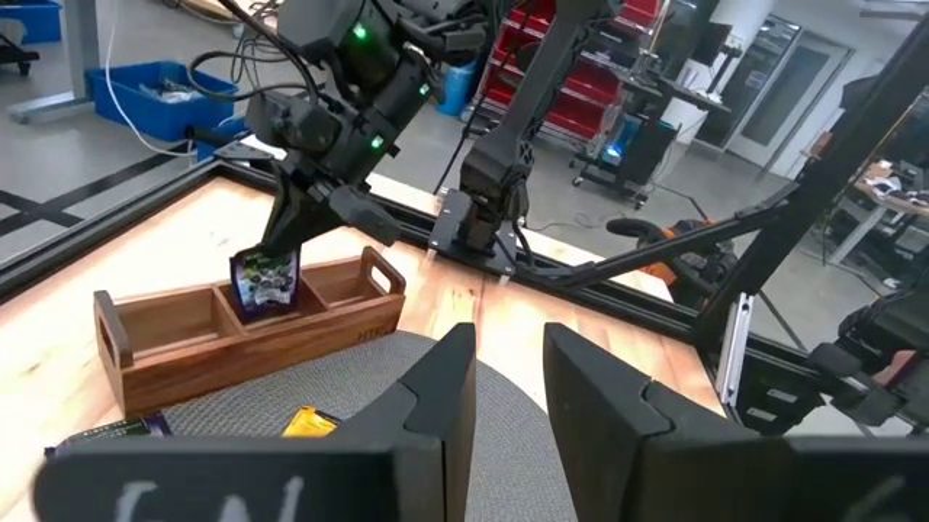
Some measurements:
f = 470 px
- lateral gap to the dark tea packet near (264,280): left 0.19 meters
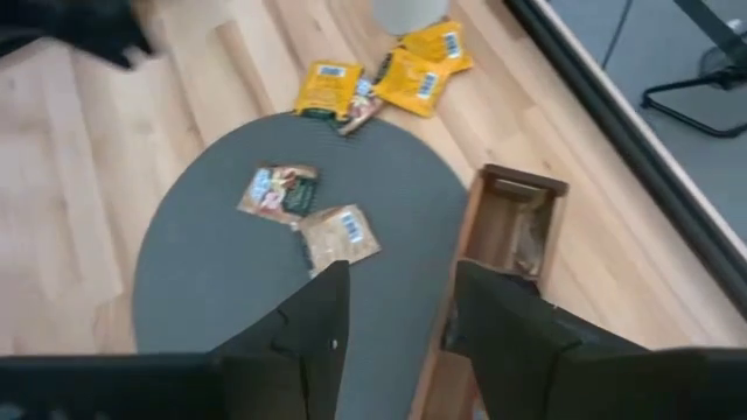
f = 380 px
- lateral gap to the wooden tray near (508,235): right 0.12 meters
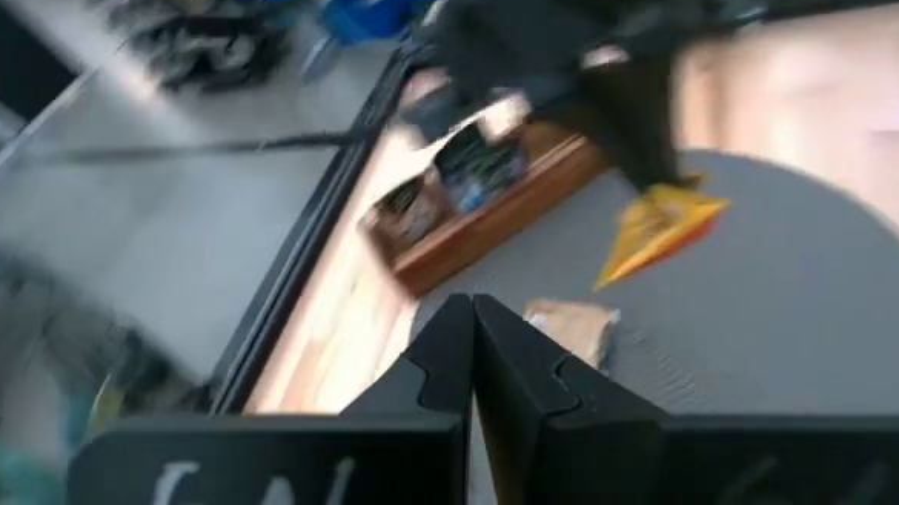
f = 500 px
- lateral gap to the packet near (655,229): right 0.08 meters
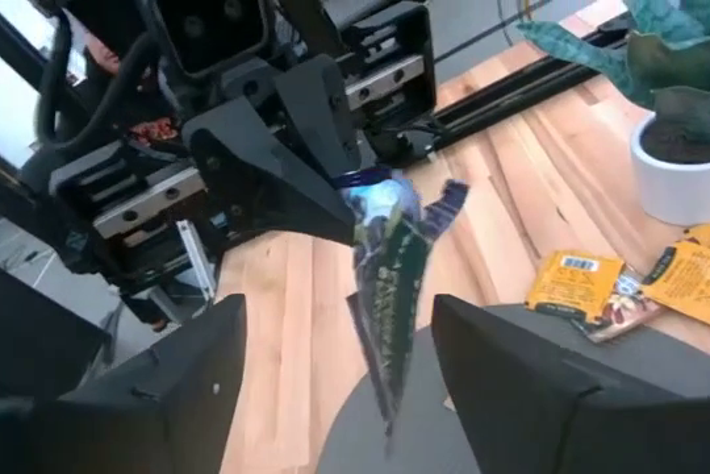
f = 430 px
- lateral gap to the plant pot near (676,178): right 0.30 meters
